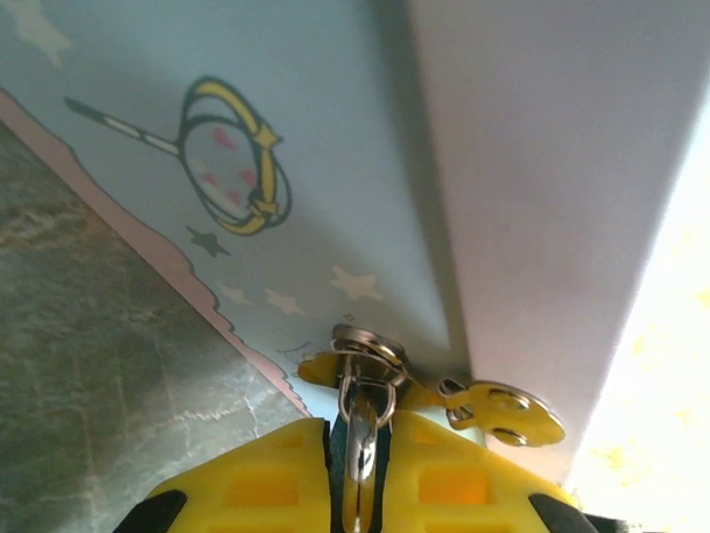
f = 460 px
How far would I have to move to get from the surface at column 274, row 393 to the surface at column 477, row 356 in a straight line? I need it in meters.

0.069 m

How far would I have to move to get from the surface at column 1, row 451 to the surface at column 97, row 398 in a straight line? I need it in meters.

0.015 m

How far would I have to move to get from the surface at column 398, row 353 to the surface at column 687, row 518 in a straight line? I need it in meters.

0.630 m

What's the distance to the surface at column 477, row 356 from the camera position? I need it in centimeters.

7.3 cm

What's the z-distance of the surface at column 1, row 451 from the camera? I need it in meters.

0.065 m

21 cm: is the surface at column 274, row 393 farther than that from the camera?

nope

